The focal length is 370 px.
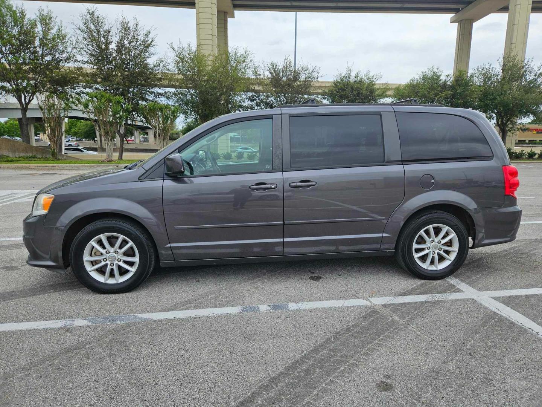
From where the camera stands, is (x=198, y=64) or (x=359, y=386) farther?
(x=198, y=64)

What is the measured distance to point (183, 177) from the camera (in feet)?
12.0

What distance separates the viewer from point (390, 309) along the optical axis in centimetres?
330

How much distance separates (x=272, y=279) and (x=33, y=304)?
2326 millimetres

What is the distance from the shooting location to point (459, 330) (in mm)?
2936

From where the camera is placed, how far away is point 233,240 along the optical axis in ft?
12.3

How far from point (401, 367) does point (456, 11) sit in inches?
1863

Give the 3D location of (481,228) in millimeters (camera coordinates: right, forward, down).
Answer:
(2305, 4008, 278)

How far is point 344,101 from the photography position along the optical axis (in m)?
31.8

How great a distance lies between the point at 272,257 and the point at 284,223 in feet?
1.34

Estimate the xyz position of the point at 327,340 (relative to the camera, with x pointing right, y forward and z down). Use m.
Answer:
(0.43, 2.81, 1.05)

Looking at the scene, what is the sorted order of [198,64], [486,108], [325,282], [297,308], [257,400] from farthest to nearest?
[486,108] → [198,64] → [325,282] → [297,308] → [257,400]

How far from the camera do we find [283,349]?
8.83 ft

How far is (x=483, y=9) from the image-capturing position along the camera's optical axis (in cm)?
3703

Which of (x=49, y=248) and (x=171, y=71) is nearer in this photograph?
(x=49, y=248)

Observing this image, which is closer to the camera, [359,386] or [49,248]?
[359,386]

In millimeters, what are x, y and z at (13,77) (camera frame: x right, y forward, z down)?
(-17440, 24828, -8523)

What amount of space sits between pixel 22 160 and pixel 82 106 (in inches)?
201

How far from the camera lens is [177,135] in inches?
3086

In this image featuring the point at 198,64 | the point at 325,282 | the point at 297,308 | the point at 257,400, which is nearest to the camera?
the point at 257,400

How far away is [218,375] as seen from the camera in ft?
7.87

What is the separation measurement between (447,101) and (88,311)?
3333 centimetres

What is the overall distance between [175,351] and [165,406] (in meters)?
0.57
